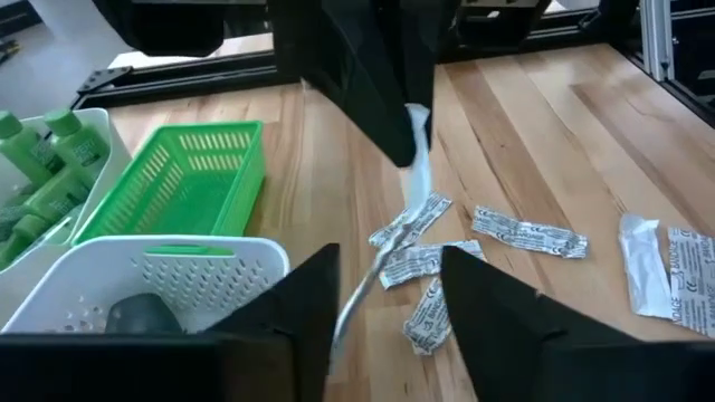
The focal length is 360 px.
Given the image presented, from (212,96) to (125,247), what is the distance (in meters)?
0.337

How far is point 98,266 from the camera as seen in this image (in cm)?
23.0

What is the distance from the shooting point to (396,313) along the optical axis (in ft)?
0.866

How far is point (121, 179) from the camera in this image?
309 millimetres

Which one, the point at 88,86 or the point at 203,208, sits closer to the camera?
the point at 203,208

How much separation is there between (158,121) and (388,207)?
347 mm

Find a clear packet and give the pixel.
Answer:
(416, 178)

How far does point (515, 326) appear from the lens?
6.6 centimetres

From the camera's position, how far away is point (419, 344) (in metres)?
0.246

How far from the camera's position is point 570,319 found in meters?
0.063

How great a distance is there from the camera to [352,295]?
0.273m

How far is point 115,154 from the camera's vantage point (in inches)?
13.49

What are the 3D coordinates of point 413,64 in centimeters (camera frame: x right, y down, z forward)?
(1.8, -4.6, 11.9)

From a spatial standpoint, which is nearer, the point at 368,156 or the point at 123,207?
the point at 123,207

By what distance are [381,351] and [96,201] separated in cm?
26.5

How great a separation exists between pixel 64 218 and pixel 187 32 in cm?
28.6

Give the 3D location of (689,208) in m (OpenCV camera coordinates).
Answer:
(0.273, 0.004, 0.297)

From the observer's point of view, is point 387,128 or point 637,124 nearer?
point 387,128
